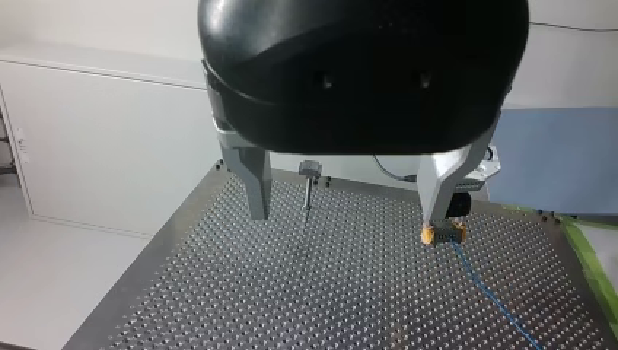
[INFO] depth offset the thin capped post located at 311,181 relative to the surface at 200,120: -0.65 m.
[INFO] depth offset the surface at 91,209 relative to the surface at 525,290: 1.07 m.
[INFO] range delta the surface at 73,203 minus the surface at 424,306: 1.13 m.
